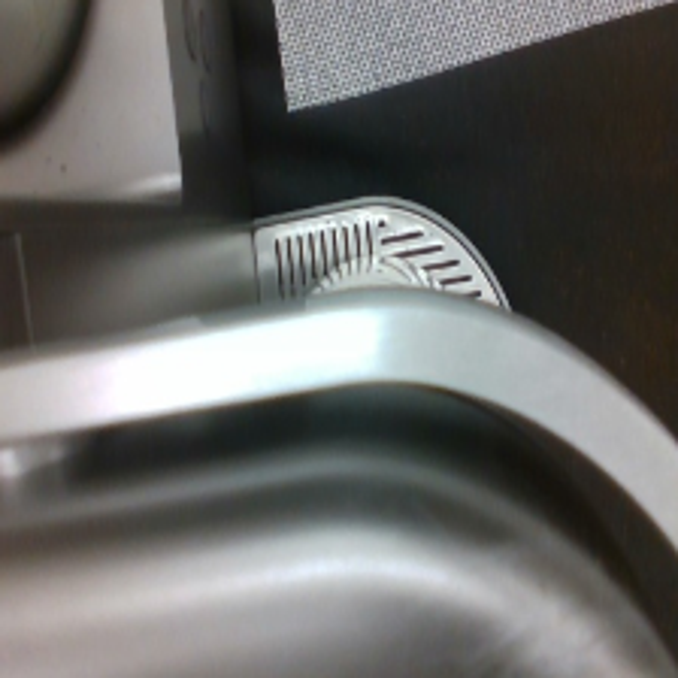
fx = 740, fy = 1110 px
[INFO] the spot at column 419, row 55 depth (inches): 14.8
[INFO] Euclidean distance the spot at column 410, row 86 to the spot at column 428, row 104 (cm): 1.1
